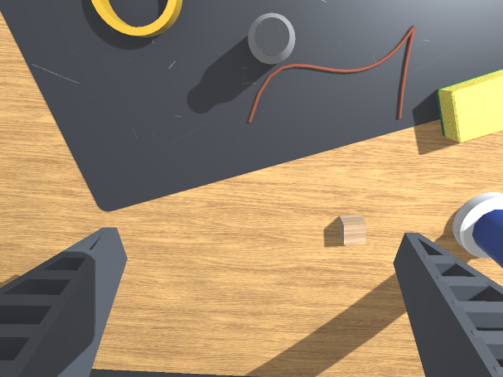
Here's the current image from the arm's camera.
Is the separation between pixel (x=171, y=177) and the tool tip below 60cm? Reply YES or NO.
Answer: YES
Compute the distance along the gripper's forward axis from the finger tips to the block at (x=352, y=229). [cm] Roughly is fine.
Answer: 23cm
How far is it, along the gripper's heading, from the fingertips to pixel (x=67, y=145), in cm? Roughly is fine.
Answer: 29cm
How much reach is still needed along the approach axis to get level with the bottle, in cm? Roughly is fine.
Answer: 23cm
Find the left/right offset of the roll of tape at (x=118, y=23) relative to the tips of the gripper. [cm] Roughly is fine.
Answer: 16cm left
